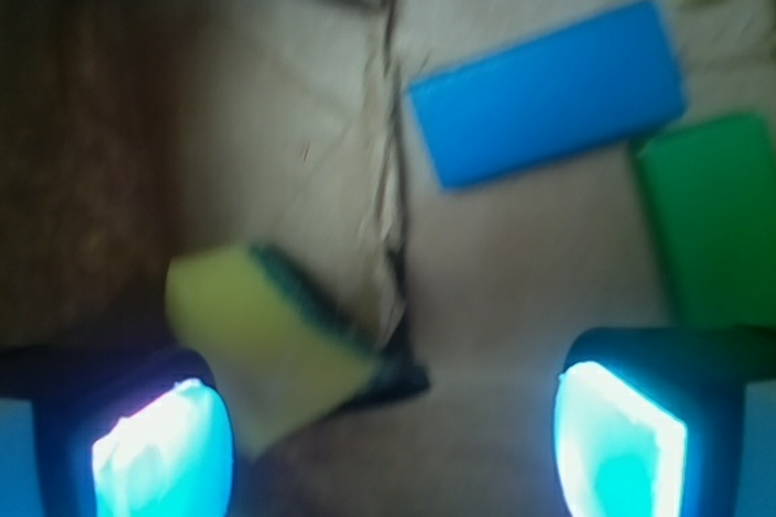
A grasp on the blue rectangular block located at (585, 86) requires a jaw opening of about 2.8 cm.
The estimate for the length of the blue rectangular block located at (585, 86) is 5.9 cm.
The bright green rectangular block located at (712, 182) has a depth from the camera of 10.2 cm.
